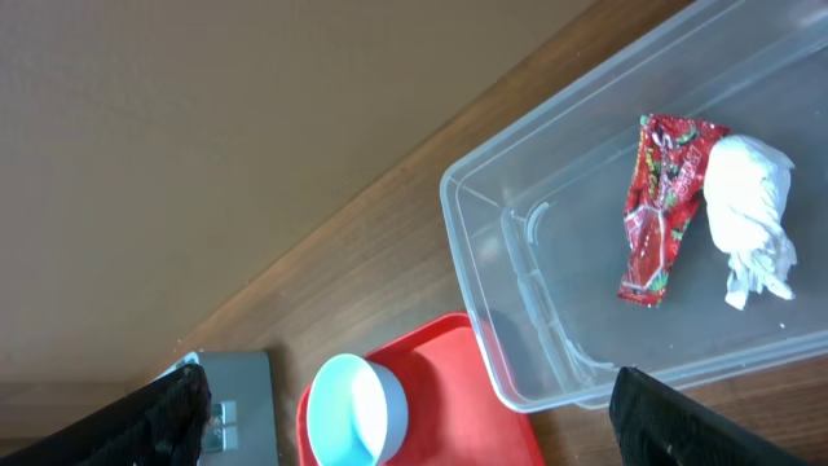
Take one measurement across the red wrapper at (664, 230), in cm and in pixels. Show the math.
True size ≈ 13.4 cm
Edge pixels: (650, 304), (686, 119)
Size in pixels = sqrt((686 - 650)^2 + (304 - 119)^2) = 188 px
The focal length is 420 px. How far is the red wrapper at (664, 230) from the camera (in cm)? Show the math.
Distance from the camera = focal length * true size / size in pixels = 420 * 13.4 / 188 = 29.9 cm
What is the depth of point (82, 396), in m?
0.887
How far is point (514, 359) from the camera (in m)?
0.284
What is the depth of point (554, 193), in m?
0.373
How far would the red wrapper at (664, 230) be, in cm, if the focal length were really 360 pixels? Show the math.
Distance from the camera = focal length * true size / size in pixels = 360 * 13.4 / 188 = 25.7 cm
